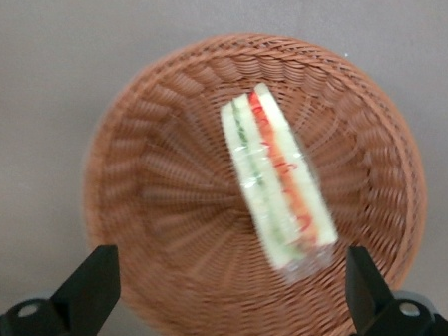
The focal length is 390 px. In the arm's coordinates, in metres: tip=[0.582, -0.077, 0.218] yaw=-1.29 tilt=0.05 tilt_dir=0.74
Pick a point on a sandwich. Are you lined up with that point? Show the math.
Sandwich: at (276, 179)
Going straight down, the gripper lands at: (250, 181)
Error right in the image ≈ 0.019 m
Error up in the image ≈ 0.003 m
Image right, in the arm's axes = (cos(yaw), sin(yaw)) = (cos(-1.29), sin(-1.29)) = (0.277, -0.961)
Image up, in the arm's axes = (-sin(yaw), cos(yaw)) = (0.961, 0.277)
Move = error right × image right + error up × image up = 0.019 × (0.277, -0.961) + 0.003 × (0.961, 0.277) = (0.008, -0.017) m
Goal = tip + move = (0.582, -0.077) + (0.008, -0.017) = (0.590, -0.094) m
Distance to move = √(0.008² + (-0.017)²) = 0.019 m
Lined up (within 0.02 m)? 0.019 < 0.02, so yes
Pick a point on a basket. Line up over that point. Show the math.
Basket: at (152, 163)
Going straight down, the gripper lands at: (250, 181)
Error right in the image ≈ -0.100 m
Error up in the image ≈ -0.002 m
Image right, in the arm's axes = (cos(yaw), sin(yaw)) = (cos(-1.29), sin(-1.29)) = (0.277, -0.961)
Image up, in the arm's axes = (-sin(yaw), cos(yaw)) = (0.961, 0.277)
Move = error right × image right + error up × image up = -0.100 × (0.277, -0.961) + (-0.002) × (0.961, 0.277) = (-0.030, 0.096) m
Goal = tip + move = (0.582, -0.077) + (-0.030, 0.096) = (0.552, 0.019) m
Distance to move = √((-0.030)² + 0.096²) = 0.101 m
Lined up before moving (within 0.02 m)? 0.101 ≥ 0.02, so no
